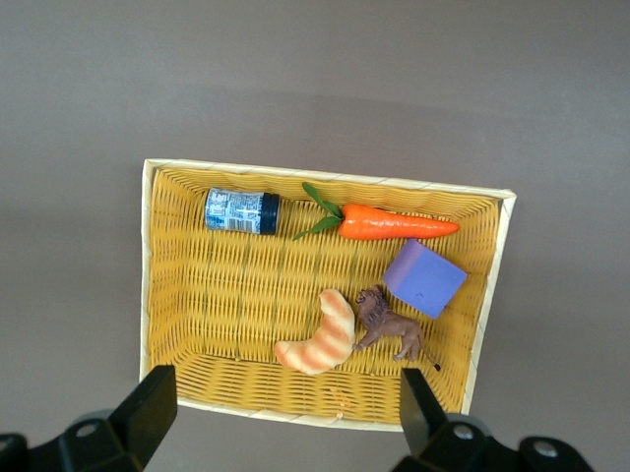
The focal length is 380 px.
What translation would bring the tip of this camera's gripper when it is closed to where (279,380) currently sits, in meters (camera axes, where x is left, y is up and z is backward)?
(0.037, -0.118, -0.309)

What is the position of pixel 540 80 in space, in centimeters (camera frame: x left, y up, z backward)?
(-25.6, 18.0, -43.2)

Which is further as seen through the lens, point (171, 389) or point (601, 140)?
point (601, 140)

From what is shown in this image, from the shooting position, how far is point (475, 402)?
0.501 m

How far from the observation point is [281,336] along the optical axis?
488 millimetres

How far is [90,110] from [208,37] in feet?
0.540

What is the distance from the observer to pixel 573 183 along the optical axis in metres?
0.451

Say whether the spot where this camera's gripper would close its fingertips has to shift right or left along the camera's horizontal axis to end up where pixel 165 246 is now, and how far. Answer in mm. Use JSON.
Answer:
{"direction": "left", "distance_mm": 163}

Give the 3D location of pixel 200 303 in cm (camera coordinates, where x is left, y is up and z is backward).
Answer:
(14.8, -8.3, -48.1)

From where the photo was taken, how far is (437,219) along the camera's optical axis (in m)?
0.459

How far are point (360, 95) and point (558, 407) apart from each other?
0.478 metres

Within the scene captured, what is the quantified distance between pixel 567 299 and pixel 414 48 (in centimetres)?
36.0

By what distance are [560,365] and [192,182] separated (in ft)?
1.685

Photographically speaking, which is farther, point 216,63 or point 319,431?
point 319,431

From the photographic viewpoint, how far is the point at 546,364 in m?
0.490

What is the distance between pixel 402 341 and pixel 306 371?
12.3 centimetres

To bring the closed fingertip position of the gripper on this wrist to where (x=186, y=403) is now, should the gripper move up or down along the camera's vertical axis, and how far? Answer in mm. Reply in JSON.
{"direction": "down", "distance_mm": 130}

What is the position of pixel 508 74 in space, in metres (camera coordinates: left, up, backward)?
(-0.218, 0.187, -0.432)

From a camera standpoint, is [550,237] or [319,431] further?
[319,431]

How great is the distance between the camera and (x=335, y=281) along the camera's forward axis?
0.474 metres

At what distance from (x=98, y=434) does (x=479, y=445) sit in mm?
102

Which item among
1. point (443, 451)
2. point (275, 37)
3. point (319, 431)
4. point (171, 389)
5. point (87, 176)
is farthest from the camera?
point (319, 431)

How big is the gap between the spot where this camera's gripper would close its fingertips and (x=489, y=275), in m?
0.309

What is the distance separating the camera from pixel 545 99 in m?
0.436

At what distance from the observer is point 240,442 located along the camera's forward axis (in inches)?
20.35

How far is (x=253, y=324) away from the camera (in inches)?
19.14

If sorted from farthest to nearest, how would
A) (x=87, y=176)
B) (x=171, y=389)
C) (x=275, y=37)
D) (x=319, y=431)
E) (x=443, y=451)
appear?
1. (x=319, y=431)
2. (x=87, y=176)
3. (x=275, y=37)
4. (x=171, y=389)
5. (x=443, y=451)
